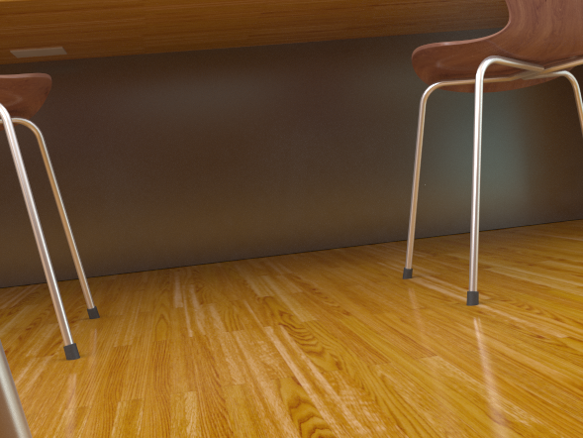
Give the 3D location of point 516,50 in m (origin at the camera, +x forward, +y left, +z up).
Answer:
(1.32, -0.34, 0.26)

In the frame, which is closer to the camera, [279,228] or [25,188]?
[25,188]

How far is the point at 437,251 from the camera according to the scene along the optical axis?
2035 mm

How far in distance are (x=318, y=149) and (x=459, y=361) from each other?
146 cm

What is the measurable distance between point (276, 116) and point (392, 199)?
0.39 meters

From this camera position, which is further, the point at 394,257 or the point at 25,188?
the point at 394,257

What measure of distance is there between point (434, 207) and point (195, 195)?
0.65 m

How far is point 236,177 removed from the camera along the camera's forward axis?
91.5 inches

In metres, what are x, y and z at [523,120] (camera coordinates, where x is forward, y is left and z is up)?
(2.42, -0.65, 0.28)

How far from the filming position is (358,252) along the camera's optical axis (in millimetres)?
2207

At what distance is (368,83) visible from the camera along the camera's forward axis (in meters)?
2.36

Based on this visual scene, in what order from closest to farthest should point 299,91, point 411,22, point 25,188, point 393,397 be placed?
point 393,397
point 25,188
point 411,22
point 299,91

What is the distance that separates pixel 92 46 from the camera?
208 centimetres

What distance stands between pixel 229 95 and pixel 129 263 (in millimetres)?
506

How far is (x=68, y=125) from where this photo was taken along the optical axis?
7.42 feet

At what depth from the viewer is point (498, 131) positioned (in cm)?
242

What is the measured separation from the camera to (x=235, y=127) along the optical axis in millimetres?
2317

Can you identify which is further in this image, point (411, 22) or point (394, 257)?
point (411, 22)

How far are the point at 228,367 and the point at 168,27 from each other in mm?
1086

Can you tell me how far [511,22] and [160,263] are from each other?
1.28 meters

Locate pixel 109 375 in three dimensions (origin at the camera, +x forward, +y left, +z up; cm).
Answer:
(106, 22, -18)

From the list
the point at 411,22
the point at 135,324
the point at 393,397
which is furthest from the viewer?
the point at 411,22

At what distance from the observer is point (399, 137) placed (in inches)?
93.7
